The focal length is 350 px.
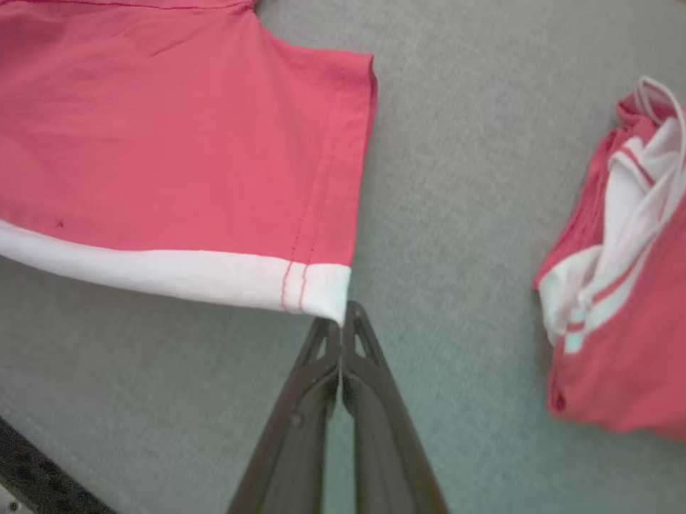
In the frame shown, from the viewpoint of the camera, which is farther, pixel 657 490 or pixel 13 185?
pixel 13 185

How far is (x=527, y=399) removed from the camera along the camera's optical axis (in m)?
0.154

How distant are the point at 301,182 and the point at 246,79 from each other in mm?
71

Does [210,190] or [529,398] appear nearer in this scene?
[529,398]

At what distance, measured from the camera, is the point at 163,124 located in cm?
19.0

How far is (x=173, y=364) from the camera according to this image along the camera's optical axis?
0.162 meters

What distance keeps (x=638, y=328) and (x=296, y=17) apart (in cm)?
24.5

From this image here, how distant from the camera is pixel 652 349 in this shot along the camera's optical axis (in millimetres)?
137

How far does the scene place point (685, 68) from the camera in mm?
235

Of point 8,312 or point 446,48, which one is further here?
point 446,48

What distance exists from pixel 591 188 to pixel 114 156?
24.5 centimetres

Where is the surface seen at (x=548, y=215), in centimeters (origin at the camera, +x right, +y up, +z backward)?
(10.4, 2.1, -18.1)

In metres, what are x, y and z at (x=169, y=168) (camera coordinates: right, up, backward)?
(-0.088, 0.045, -0.180)

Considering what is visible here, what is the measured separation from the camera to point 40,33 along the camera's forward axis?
208 millimetres

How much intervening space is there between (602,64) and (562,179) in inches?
3.84

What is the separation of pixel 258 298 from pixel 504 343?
0.373ft

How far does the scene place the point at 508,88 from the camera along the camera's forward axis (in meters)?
0.210

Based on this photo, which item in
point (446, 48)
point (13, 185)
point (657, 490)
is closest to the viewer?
point (657, 490)

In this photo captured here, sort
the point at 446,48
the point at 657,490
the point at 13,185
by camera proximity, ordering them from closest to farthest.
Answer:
the point at 657,490 < the point at 13,185 < the point at 446,48

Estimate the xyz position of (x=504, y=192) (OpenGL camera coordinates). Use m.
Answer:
(0.083, 0.033, -0.185)

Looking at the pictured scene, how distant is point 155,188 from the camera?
17.6 cm

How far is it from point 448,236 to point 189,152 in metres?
0.138

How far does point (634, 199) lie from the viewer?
0.158 m
